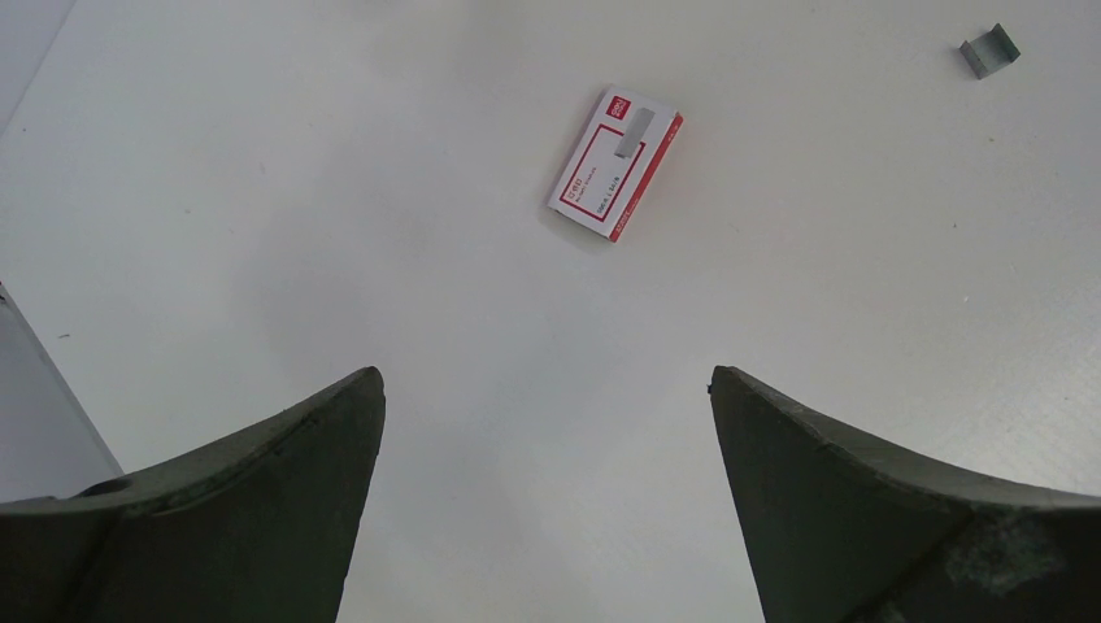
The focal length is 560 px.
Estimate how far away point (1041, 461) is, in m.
0.219
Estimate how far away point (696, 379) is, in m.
0.265
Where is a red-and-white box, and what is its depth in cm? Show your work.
Location: (632, 126)
Endpoints: (580, 224), (648, 98)
Size in pixels = sqrt((648 - 580)**2 + (224 - 98)**2) = 143 px
Physical size ~ 6.9 cm
Depth = focal length * physical size / size in pixels = 560 * 6.9 / 143 = 27.0 cm
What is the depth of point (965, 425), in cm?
22.8
